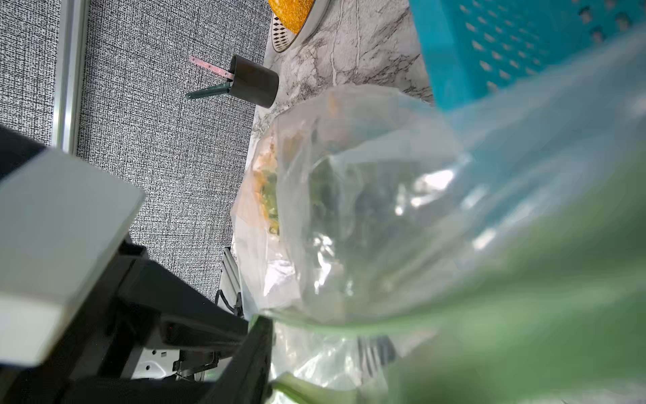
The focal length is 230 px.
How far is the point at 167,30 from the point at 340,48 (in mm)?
507

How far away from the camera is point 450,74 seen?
9.4 cm

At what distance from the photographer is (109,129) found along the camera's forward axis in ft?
1.737

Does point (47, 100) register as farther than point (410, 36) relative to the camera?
Yes

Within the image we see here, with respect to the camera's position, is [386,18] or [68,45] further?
[68,45]

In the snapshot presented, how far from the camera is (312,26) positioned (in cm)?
37.7

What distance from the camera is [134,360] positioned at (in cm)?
10.9

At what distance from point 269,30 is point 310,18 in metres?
0.409

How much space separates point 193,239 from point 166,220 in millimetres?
94

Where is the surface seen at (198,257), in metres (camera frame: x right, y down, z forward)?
(-0.399, 0.163, 0.714)

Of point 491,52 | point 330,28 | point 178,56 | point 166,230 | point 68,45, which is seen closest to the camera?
point 491,52

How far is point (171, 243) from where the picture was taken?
662 millimetres

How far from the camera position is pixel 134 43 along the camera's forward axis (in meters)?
0.520

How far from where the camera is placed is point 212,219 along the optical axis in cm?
71.1

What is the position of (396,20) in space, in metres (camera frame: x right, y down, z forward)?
(0.084, -0.195, 0.259)

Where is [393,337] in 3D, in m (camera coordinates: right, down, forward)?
(0.036, 0.064, 0.118)

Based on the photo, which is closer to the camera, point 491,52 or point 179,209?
point 491,52

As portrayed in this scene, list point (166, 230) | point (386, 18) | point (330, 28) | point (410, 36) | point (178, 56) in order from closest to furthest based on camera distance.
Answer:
point (410, 36)
point (386, 18)
point (330, 28)
point (178, 56)
point (166, 230)

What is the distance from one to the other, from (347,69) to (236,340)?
329 millimetres

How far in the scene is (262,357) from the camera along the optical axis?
0.261 feet

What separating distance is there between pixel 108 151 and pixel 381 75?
0.658 metres

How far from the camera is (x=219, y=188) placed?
2.310 ft

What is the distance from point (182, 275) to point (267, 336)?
0.763 metres
